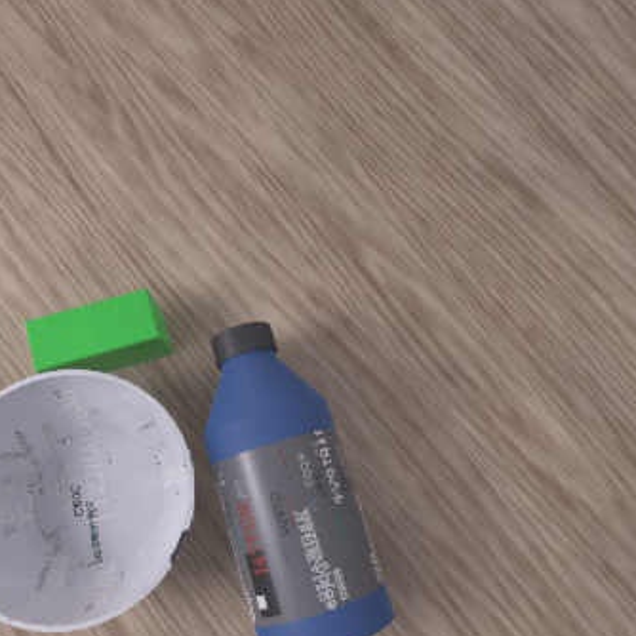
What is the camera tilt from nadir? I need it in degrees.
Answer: 17
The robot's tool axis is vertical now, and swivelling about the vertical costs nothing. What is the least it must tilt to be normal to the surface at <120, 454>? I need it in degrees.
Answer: 0
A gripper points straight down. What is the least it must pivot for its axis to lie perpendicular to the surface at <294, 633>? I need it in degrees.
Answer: 26
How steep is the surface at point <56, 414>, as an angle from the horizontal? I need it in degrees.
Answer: 61
